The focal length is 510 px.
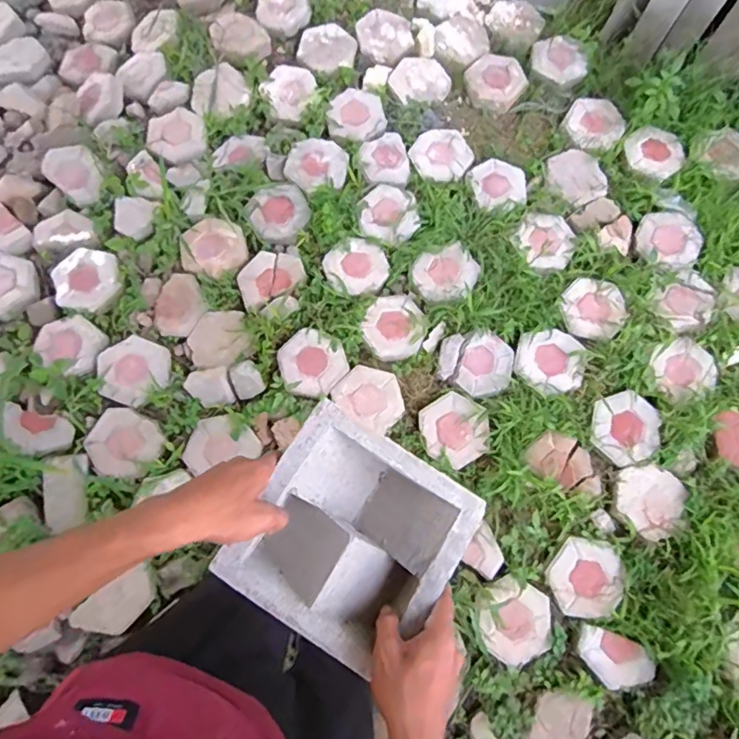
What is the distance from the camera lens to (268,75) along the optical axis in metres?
1.74

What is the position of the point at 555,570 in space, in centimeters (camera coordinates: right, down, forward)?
(49.6, 53.4, 135.2)

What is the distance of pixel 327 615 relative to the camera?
1.611 ft

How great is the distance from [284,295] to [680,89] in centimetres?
138.2

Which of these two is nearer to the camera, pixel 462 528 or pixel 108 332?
pixel 462 528

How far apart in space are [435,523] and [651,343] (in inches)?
48.84

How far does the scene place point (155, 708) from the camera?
44.1 centimetres

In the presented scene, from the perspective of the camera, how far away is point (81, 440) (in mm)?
1454

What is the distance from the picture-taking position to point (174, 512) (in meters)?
0.42

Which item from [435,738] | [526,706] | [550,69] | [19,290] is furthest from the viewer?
[550,69]

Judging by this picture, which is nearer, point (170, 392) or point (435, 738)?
point (435, 738)

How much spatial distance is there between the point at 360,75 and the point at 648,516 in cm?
168.9

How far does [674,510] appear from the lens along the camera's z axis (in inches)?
53.91

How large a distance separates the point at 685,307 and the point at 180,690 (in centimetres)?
158.4

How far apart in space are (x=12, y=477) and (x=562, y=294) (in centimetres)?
162.5

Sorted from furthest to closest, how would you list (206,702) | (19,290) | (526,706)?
(19,290) → (526,706) → (206,702)

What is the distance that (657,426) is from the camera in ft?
4.63

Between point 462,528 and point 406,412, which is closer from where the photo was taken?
point 462,528

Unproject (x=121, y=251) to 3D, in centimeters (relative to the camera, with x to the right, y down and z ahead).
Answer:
(-78.3, -37.1, 160.6)

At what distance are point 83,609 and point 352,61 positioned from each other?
6.211 ft

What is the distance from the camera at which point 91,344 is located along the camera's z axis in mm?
1543

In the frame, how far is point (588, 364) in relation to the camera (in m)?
1.46

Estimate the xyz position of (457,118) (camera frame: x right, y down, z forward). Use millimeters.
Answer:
(309, -881, 1770)
